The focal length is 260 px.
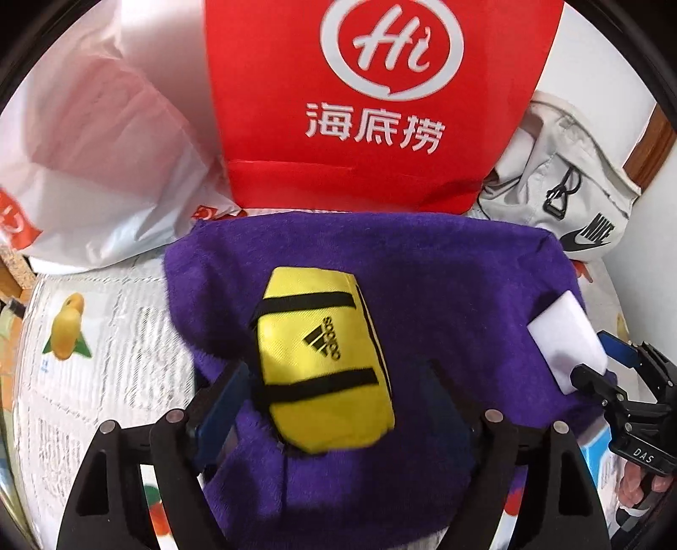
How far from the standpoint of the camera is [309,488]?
12.1 centimetres

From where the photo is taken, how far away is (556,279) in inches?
7.62

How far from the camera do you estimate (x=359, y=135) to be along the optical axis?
15.4 centimetres

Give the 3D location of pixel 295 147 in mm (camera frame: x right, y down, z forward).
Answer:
(-28, -106, 165)

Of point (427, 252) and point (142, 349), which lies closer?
point (142, 349)

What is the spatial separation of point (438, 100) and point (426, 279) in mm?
137

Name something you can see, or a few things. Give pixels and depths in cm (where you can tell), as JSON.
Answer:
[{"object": "white sponge block", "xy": [567, 339]}, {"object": "white plastic bag", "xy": [97, 161]}, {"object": "purple towel", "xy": [423, 296], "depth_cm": 19.2}, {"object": "white Nike bag", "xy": [563, 186]}, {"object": "red Haidilao bag", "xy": [364, 106], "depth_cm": 13.5}]

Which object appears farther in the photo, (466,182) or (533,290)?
(533,290)

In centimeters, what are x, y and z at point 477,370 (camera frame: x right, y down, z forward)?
(10.9, 5.8, 16.9)

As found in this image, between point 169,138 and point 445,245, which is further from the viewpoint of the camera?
point 445,245

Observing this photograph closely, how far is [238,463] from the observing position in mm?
109

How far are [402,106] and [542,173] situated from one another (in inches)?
7.04

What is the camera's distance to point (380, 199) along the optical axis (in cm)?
20.7

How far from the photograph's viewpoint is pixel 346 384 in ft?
0.41

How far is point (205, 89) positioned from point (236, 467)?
247 millimetres

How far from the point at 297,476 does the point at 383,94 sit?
9.37 inches

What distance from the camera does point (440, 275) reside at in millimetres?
203

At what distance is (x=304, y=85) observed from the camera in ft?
0.40
